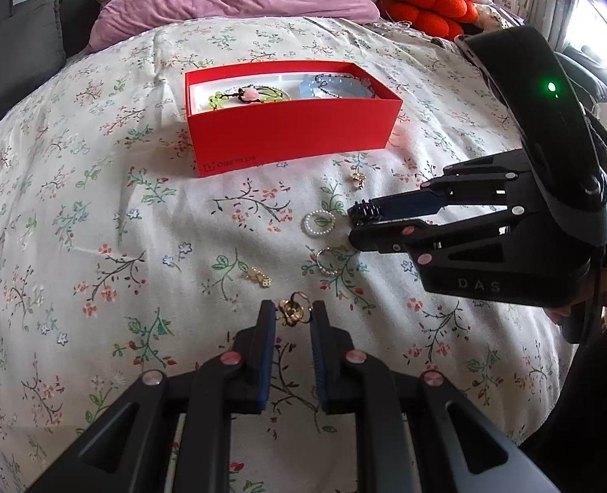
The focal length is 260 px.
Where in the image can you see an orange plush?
[427,3]

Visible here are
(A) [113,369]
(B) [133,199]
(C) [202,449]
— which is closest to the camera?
(C) [202,449]

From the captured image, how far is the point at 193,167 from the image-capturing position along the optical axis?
7.44 inches

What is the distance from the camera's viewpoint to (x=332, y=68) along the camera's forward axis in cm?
22.7

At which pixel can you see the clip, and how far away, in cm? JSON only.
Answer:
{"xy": [365, 211], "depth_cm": 17.4}

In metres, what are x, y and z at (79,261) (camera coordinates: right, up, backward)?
(-0.157, -0.011, -0.129)

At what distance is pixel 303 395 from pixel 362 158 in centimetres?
19.3

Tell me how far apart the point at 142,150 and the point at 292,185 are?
14.3 centimetres

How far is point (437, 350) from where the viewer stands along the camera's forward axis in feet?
0.443

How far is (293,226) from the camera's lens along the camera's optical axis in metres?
0.170

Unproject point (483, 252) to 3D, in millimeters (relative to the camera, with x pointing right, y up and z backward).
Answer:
(77, -3, -89)

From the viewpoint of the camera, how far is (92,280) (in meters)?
0.124

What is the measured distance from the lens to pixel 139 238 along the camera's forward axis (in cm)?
14.5

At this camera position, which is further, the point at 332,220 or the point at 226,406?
the point at 332,220

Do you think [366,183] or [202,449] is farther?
[366,183]

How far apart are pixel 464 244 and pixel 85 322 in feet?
0.698

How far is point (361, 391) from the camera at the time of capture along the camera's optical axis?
0.068 meters

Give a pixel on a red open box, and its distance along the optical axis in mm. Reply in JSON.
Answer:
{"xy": [294, 123], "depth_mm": 176}

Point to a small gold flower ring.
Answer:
(293, 308)

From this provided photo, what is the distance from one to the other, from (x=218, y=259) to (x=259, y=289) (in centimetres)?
3.2

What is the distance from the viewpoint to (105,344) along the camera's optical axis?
0.358ft
